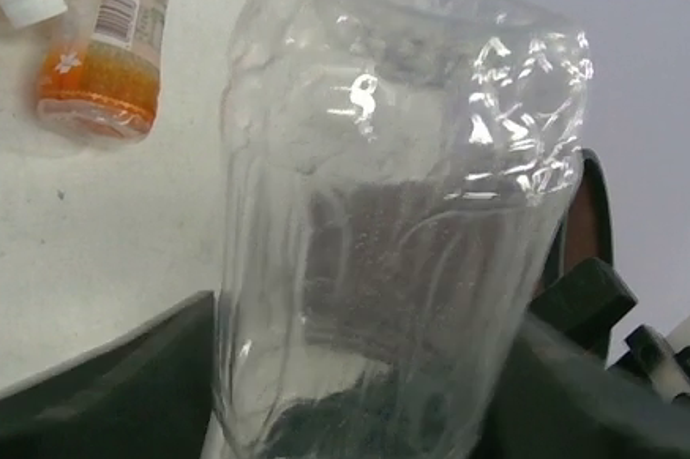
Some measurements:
Operator: If a crop mistakenly cut the white cap at (30, 3) out of the photo, which half was removed, left or right?
Robot: left
Operator: In OpenGL-style texture coordinates with v = 0 at the bottom of the image, which has the smaller v, the white cap at (30, 3) or the small orange bottle at (98, 89)?
Robot: the small orange bottle
Operator: Which way should a virtual pan shift the view, right or left, so that the white cap at (30, 3) drifts toward the edge?
Robot: right
Operator: If pixel rows were numbered from the bottom of the photo upward, which of the small orange bottle at (98, 89) or the white cap at (30, 3) would sit on a higher-numbered row?
Robot: the white cap
